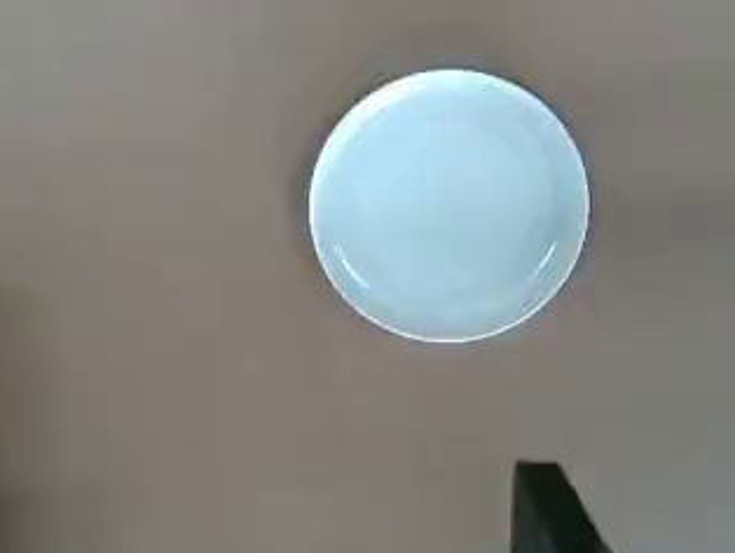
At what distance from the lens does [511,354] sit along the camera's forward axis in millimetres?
657

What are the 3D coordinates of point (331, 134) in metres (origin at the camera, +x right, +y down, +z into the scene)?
(-0.025, -0.097, 0.613)

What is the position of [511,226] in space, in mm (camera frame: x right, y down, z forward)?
(96, -35, 624)

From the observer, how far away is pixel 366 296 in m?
0.630

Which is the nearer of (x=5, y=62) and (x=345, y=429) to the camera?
(x=5, y=62)

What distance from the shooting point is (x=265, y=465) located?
676 mm

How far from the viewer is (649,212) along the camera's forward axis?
63.2cm

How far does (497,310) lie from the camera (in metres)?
0.635

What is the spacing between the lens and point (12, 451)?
66.9 centimetres

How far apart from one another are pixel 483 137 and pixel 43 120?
30.1 centimetres

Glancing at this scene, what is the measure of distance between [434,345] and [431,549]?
157 mm

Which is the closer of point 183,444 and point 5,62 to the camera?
point 5,62

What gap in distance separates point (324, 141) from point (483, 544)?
1.046ft

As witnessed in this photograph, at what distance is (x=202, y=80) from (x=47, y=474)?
1.031 ft

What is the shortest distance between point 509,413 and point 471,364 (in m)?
0.046

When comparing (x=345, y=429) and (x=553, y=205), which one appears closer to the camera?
(x=553, y=205)

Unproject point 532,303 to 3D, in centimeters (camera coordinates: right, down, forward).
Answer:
(11.0, 1.7, 63.0)

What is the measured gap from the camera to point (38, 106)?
0.603 m

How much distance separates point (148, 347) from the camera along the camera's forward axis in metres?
0.650

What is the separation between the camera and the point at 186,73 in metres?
0.600

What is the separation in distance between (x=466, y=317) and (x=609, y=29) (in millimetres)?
215
